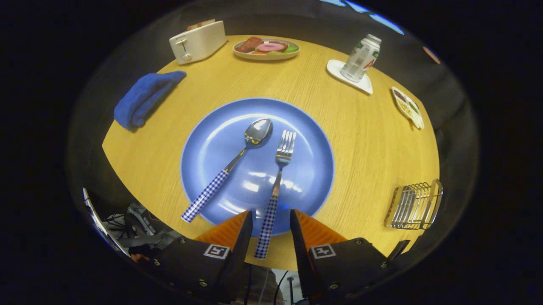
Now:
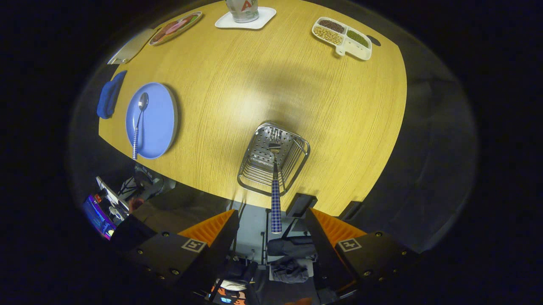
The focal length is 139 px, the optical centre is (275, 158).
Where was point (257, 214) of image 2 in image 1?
hidden
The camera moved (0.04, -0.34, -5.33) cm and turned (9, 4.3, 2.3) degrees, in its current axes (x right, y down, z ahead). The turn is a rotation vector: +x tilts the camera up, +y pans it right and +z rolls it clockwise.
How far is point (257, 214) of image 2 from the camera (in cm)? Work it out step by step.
Same point in image 1: hidden, so can't triangulate
Estimated depth ~ 124.2 cm
